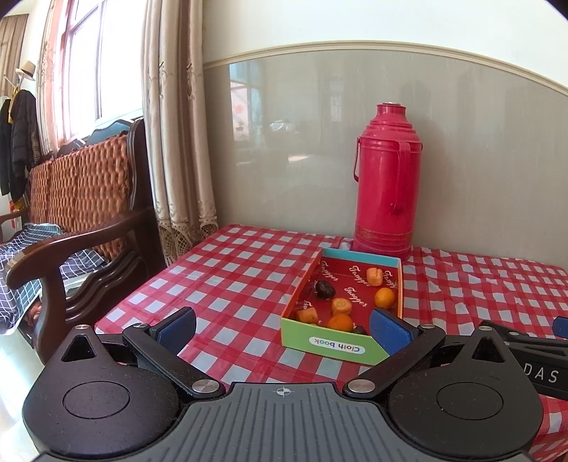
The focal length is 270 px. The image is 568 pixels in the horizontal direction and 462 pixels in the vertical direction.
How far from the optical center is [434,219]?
66.0 cm

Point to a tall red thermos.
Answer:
(385, 178)

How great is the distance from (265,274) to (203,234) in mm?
390

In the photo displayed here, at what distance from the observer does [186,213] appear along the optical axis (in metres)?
0.821

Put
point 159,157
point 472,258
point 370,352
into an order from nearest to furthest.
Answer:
point 370,352 < point 472,258 < point 159,157

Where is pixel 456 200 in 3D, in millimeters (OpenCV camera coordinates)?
(477, -124, 616)

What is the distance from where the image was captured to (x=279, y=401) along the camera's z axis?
5.6cm

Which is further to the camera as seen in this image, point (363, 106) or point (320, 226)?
point (320, 226)

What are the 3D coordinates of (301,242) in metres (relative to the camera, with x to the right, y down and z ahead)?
(0.049, -0.010, 0.733)

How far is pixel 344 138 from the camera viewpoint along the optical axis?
67.4 centimetres

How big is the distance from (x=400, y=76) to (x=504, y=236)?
542mm

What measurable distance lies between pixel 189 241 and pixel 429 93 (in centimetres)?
84.3

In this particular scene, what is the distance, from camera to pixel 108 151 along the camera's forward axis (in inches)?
33.47

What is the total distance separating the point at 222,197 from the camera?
89.6 cm

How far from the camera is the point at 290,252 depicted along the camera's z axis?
2.225 ft

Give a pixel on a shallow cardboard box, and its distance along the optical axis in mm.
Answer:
[334, 347], 349 mm

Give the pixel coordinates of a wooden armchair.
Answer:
(82, 227)

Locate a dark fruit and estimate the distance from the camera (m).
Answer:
(325, 289), 0.483 m

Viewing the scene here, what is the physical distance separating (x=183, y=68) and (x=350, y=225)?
28.47 inches

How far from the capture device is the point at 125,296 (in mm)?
807

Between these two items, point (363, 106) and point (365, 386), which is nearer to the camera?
point (365, 386)
